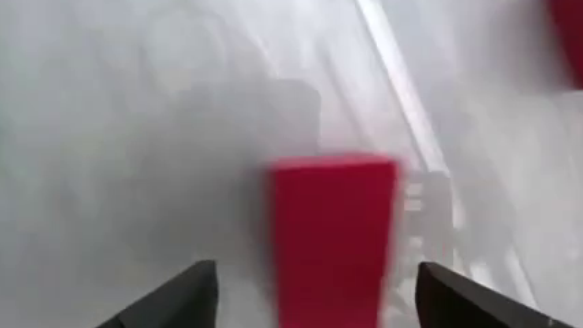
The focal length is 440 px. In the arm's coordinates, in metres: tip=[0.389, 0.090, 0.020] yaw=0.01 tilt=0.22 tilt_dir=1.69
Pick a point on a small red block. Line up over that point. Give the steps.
Small red block: pixel (329, 254)
Going straight down, the gripper lands at: (318, 273)
Error right in the image ≈ 0.002 m
Error up in the image ≈ 0.006 m
Image right, in the arm's axes = (cos(yaw), sin(yaw)) = (cos(0.01), sin(0.01)) = (1.000, 0.010)
Image up, in the arm's axes = (-sin(yaw), cos(yaw)) = (-0.010, 1.000)
Move = error right × image right + error up × image up = 0.002 × (1.000, 0.010) + 0.006 × (-0.010, 1.000) = (0.002, 0.006) m
Goal = tip + move = (0.389, 0.090) + (0.002, 0.006) = (0.391, 0.096) m
Distance to move = √(0.002² + 0.006²) = 0.006 m
Lined up before the move (within 0.02 m)? 0.006 < 0.02, so yes
